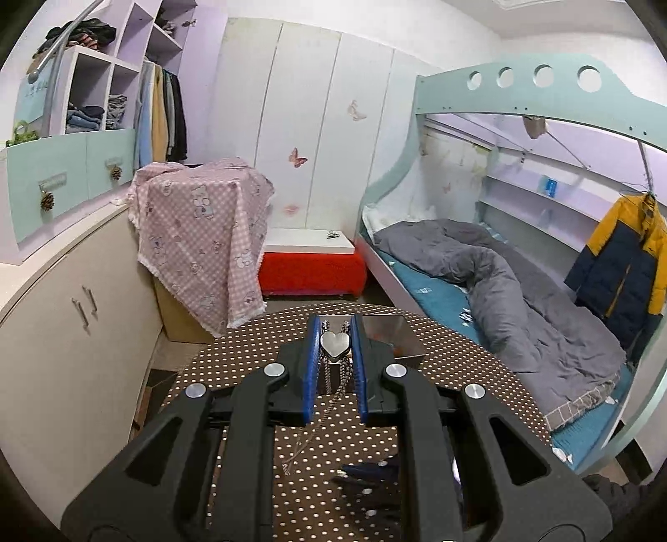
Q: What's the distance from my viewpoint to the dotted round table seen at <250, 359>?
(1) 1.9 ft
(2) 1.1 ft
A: (2)
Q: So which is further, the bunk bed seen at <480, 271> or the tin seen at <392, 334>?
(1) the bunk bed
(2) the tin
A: (1)
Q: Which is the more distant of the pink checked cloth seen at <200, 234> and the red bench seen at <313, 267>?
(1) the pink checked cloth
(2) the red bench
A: (2)
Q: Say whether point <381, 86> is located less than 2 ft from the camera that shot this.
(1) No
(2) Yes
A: (1)
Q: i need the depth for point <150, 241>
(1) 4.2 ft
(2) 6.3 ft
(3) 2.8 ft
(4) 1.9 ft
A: (3)
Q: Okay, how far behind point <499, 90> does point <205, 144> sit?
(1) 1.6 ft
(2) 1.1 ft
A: (1)
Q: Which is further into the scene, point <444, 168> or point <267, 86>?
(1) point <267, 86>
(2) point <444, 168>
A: (2)
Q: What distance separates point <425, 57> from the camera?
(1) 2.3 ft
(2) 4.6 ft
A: (2)
